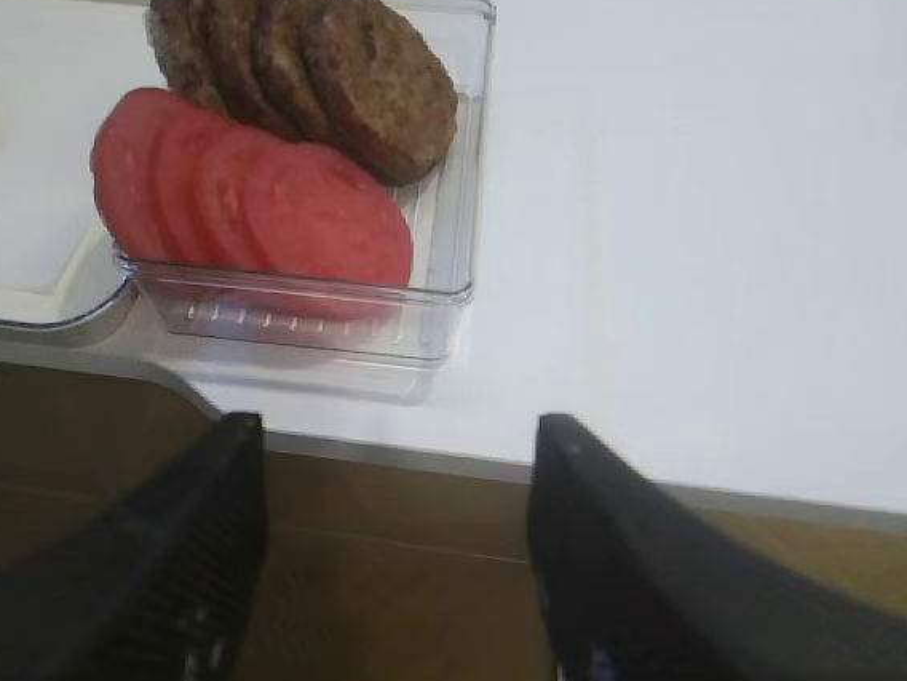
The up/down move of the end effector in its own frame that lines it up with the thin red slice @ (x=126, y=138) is 0.8in up.
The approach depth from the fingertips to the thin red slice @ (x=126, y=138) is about 7.5in.
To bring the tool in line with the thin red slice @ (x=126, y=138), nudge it left.
